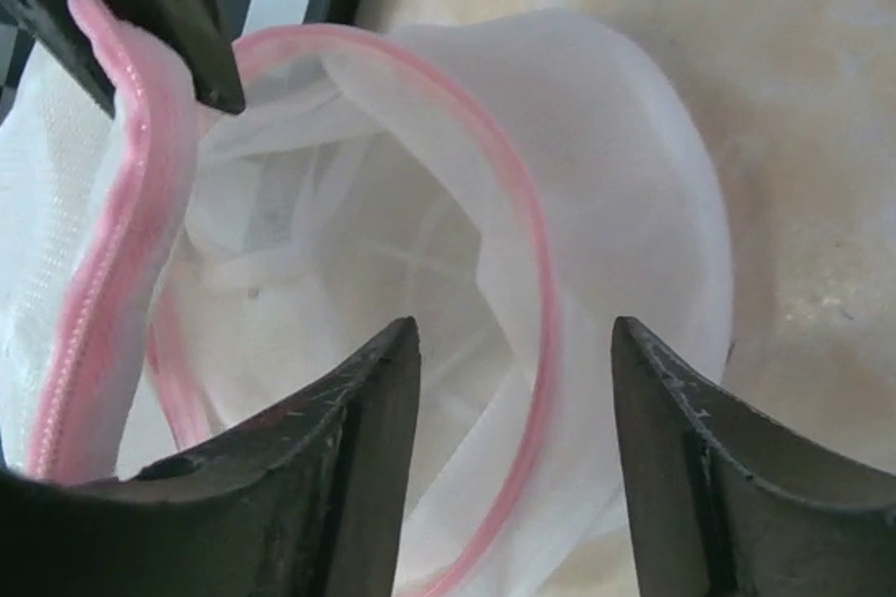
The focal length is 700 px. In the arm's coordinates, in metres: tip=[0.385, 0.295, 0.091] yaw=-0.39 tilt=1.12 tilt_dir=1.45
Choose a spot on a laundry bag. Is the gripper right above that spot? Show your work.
Laundry bag: pixel (555, 236)
Spot straight below the gripper: (599, 340)
Offset right in the picture ~ -0.010 m
Offset up in the picture ~ 0.029 m
Picture right, in the arm's axes = (cos(yaw), sin(yaw)) = (cos(-0.39), sin(-0.39)) = (0.925, -0.380)
Picture up, in the arm's axes = (-sin(yaw), cos(yaw)) = (0.380, 0.925)
Move = offset right * picture right + offset up * picture up = -0.010 * (0.925, -0.380) + 0.029 * (0.380, 0.925) = (0.002, 0.031) m
Target = tip + move = (0.385, 0.295) + (0.002, 0.031) = (0.387, 0.326) m
Length of the move = sqrt(0.002**2 + 0.031**2) = 0.031 m
Lined up (within 0.02 m)? 0.031 >= 0.02, so no
